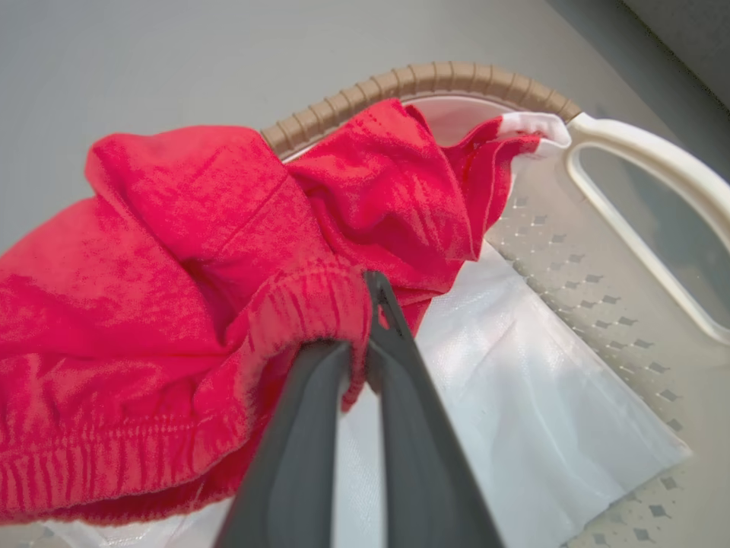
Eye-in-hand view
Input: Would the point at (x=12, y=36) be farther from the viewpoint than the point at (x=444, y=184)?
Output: Yes.
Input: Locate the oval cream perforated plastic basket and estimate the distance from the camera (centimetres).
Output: (x=698, y=198), 12.4 centimeters
